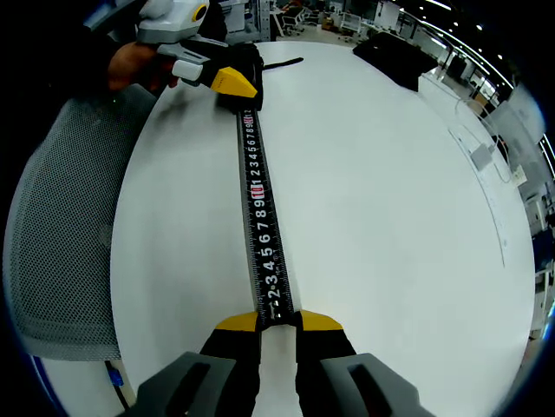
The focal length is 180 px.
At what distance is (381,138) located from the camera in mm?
185

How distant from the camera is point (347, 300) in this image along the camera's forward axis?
0.127 metres

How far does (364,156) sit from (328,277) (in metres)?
0.131

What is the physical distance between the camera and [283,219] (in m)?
0.150

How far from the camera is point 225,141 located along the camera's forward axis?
0.182 m

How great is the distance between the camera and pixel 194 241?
0.471ft

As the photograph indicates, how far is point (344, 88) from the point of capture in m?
0.225

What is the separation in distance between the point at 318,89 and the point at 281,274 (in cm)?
26.1

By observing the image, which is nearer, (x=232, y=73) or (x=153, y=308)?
(x=153, y=308)

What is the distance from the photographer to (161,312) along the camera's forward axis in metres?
0.121

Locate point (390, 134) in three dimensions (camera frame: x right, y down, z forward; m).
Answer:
(0.145, -0.113, 0.189)

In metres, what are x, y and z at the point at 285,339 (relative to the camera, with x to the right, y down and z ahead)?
(0.004, 0.087, 0.115)

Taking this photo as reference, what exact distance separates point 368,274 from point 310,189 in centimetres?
8.9

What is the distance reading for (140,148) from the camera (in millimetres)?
189

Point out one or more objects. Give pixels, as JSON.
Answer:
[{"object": "grey mesh chair", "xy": [61, 244]}]

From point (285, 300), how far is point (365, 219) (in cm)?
9.7

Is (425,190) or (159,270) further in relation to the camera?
(425,190)

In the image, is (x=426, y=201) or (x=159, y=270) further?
(x=426, y=201)
